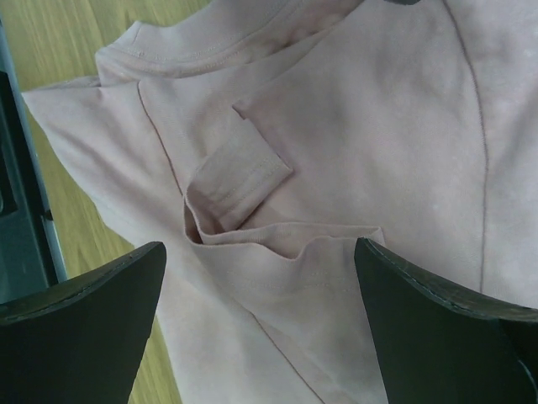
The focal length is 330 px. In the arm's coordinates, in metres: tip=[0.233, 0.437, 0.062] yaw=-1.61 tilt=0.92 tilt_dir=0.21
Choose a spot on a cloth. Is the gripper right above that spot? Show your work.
Cloth: pixel (374, 103)
Spot straight below the gripper: (280, 240)
Gap right in the picture ≈ 0.050 m
Gap up in the picture ≈ 0.067 m
Picture right, in the arm's axes = (cos(yaw), sin(yaw)) = (cos(-1.61), sin(-1.61)) = (-0.039, -0.999)
Picture up, in the arm's axes = (-sin(yaw), cos(yaw)) = (0.999, -0.039)
Move = gap right · picture right + gap up · picture up = 0.050 · (-0.039, -0.999) + 0.067 · (0.999, -0.039) = (0.065, -0.053) m
Target = tip + move = (0.233, 0.437) + (0.065, -0.053) = (0.298, 0.384) m
Distance to move = √(0.065² + (-0.053)²) = 0.084 m
Lined up (within 0.02 m)? 0.084 ≥ 0.02, so no
